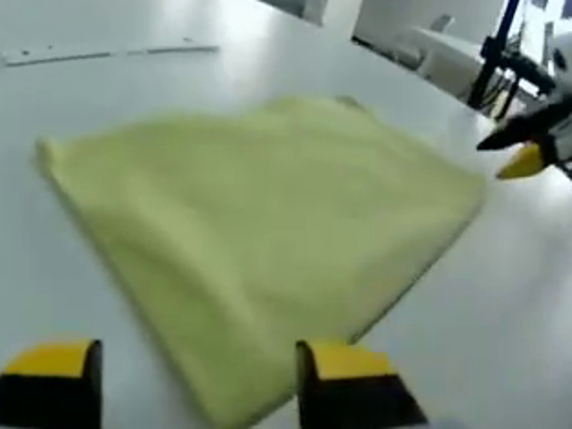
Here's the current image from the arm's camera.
How far away does the spot at pixel 280,152 sit from the point where this was shot? Use a full sentence. -> The camera sees the spot at pixel 280,152 at a depth of 12.4 inches.
Where along the depth axis is the spot at pixel 514,276, counting from the camera? Use a full sentence. -> The spot at pixel 514,276 is at a depth of 11.3 inches.
Is the spot at pixel 50,355 farther from the camera than the spot at pixel 172,57, or is it the other way around? Use a full sentence. -> For the spot at pixel 50,355 versus the spot at pixel 172,57, the deeper object is the spot at pixel 172,57.
